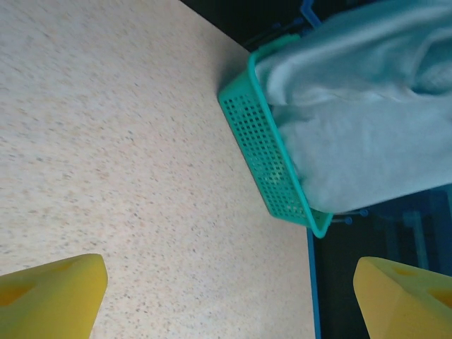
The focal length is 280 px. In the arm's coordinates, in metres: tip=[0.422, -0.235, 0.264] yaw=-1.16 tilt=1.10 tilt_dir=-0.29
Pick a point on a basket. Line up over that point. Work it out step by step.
Basket: pixel (244, 105)
Where the gripper would land: (14, 254)
Offset right in the image ≈ 0.258 m
Offset up in the image ≈ 0.236 m
Image right, in the arm's axes = (cos(yaw), sin(yaw)) = (cos(-1.16), sin(-1.16)) = (0.399, -0.917)
Image up, in the arm's axes = (-sin(yaw), cos(yaw)) = (0.917, 0.399)
Move = offset right * image right + offset up * image up = 0.258 * (0.399, -0.917) + 0.236 * (0.917, 0.399) = (0.319, -0.142) m
Target = tip + move = (0.422, -0.235) + (0.319, -0.142) = (0.741, -0.377) m
Distance to move = sqrt(0.319^2 + (-0.142)^2) = 0.349 m
Lined up before the move (within 0.02 m)? 0.349 >= 0.02, so no
